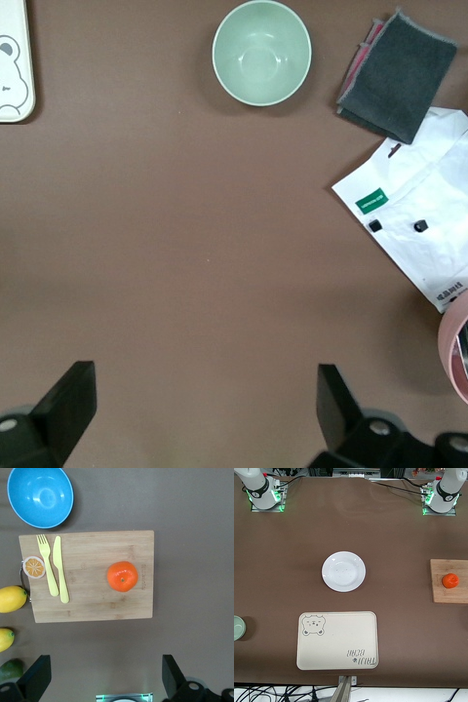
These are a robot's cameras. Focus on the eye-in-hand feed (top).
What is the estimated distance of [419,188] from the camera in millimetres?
529

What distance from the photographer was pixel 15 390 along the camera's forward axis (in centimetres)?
60.7

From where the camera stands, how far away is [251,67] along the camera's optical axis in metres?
0.495

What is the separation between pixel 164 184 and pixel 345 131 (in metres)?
0.264

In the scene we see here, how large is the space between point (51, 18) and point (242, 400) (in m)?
0.619

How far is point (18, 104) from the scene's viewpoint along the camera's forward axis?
0.512m

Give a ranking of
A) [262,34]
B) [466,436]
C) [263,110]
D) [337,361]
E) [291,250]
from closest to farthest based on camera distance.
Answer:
1. [466,436]
2. [262,34]
3. [263,110]
4. [291,250]
5. [337,361]

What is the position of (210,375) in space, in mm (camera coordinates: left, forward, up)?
(38, 599, -226)

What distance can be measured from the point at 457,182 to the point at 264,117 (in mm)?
287

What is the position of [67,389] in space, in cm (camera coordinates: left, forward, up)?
(5.6, 12.6, -5.2)

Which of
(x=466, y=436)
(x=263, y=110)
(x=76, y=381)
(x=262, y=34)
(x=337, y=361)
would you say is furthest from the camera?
(x=337, y=361)

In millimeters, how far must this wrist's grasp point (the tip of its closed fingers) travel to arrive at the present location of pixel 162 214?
404

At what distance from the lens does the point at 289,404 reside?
609 mm

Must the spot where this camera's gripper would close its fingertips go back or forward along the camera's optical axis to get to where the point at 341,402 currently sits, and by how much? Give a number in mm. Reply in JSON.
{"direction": "back", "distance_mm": 46}

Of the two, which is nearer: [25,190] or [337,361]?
[25,190]

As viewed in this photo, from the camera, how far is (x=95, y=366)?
0.597 metres

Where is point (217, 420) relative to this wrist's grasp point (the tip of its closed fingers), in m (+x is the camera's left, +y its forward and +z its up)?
(0.016, 0.453, -0.247)

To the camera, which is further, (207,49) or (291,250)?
(291,250)

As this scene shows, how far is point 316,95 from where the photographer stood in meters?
0.512

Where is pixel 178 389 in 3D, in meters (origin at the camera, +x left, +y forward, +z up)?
(0.089, 0.605, -0.250)

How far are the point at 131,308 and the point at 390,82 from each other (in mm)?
487

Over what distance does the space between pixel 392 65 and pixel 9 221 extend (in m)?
0.576

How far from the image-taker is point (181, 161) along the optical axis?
1.742ft

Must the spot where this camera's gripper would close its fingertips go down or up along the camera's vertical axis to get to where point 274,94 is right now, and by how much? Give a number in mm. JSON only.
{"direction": "up", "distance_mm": 242}

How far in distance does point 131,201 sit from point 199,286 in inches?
6.25

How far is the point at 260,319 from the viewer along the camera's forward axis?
0.579 metres
